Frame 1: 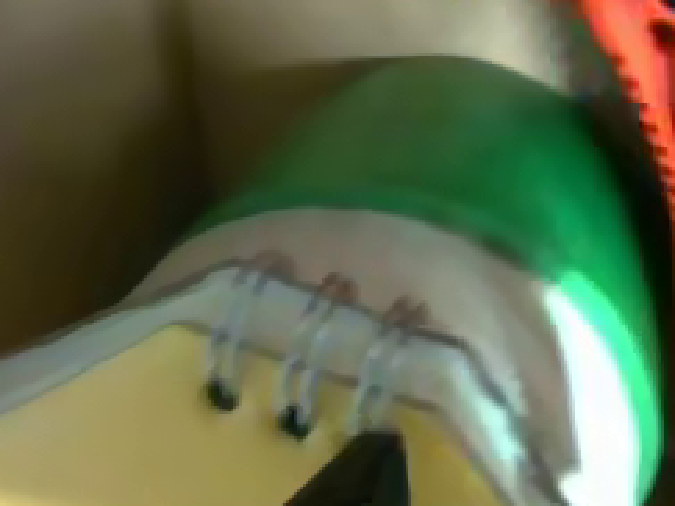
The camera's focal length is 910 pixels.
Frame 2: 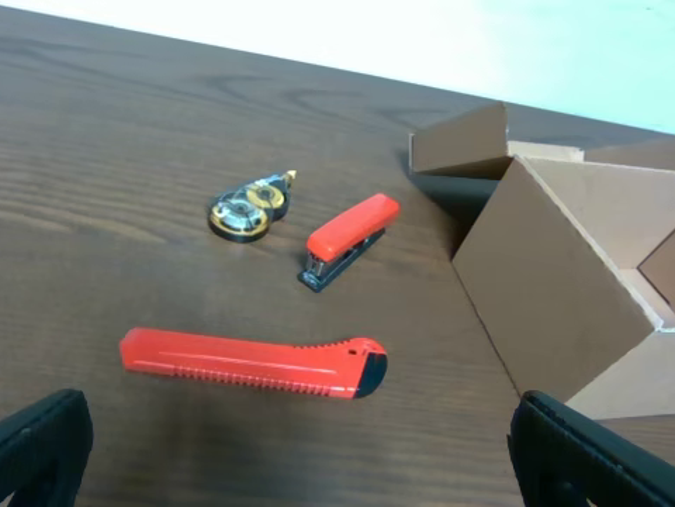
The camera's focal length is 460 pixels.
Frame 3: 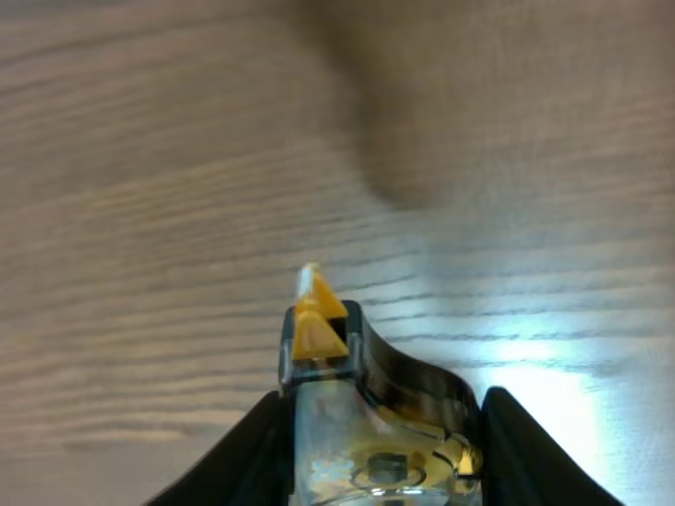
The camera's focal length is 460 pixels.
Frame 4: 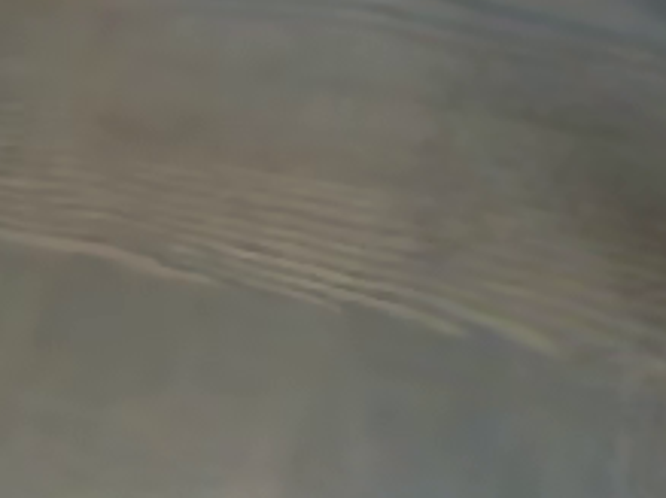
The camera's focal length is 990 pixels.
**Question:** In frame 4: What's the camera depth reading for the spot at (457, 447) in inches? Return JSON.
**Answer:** {"result_in": 22.0}

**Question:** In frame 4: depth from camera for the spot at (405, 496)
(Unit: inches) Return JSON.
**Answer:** {"result_in": 21.8}

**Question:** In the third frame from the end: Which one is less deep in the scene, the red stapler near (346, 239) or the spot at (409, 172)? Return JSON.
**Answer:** {"result": "red stapler near (346, 239)"}

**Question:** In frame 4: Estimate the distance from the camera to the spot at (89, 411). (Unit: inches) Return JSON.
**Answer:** {"result_in": 24.1}

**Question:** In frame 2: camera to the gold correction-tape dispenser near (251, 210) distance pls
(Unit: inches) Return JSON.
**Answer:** {"result_in": 13.0}

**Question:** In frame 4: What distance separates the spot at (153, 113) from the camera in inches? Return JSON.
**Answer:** {"result_in": 27.0}

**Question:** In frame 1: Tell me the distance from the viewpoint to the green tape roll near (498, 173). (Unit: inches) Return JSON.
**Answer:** {"result_in": 5.3}

